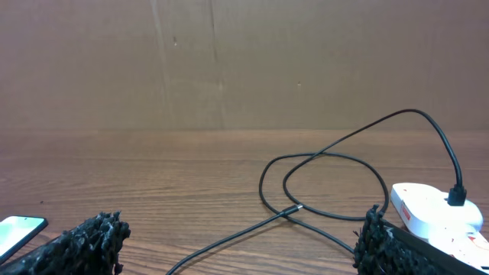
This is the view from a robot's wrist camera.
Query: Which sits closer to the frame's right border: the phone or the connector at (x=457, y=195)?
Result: The connector
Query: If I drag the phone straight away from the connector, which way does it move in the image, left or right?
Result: Left
